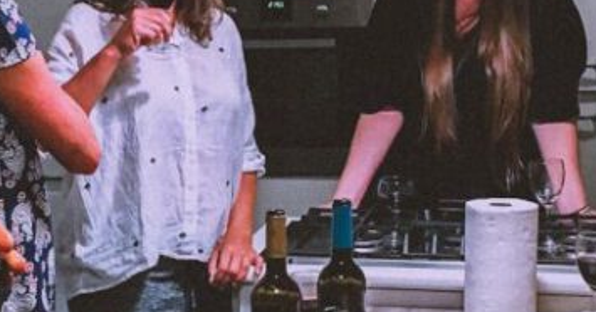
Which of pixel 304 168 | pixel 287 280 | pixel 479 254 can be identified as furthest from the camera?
pixel 304 168

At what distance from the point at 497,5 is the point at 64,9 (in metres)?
1.54

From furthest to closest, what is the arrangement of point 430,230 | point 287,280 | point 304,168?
point 304,168 > point 430,230 > point 287,280

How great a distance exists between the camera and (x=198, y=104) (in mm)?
2756

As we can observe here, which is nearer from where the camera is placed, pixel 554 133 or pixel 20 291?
pixel 20 291

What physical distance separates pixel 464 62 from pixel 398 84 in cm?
19

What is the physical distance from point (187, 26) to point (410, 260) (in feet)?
2.67

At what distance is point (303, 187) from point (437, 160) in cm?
84

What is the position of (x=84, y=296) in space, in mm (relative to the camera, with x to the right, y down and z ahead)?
(-470, 309, 2652)

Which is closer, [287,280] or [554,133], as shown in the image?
[287,280]

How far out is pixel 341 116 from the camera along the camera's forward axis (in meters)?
3.80

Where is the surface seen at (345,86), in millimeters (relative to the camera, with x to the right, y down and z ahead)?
(146, -218, 3814)

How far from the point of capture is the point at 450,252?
240 cm

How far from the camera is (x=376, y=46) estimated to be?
10.2 feet

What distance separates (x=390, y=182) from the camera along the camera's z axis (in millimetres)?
2653

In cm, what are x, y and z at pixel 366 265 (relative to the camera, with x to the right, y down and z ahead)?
(13, 21, 231)

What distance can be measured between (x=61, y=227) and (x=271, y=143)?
1159 millimetres

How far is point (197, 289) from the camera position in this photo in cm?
270

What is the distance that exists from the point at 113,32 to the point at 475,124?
2.98 ft

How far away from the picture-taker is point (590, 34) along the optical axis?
371 cm

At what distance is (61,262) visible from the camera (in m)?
2.72

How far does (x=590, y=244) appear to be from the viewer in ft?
6.38

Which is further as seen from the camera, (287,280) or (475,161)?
(475,161)
